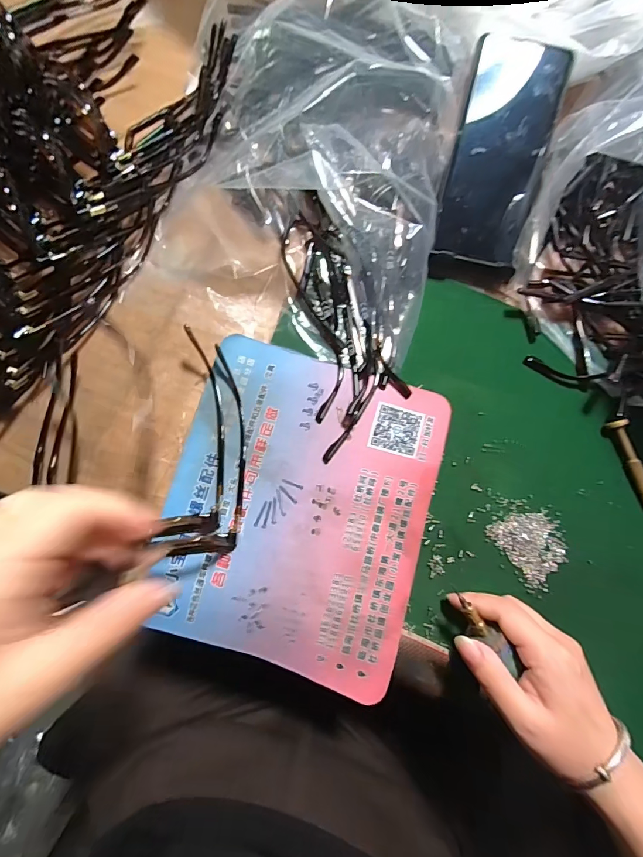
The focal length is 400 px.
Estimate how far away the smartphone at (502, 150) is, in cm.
32.8
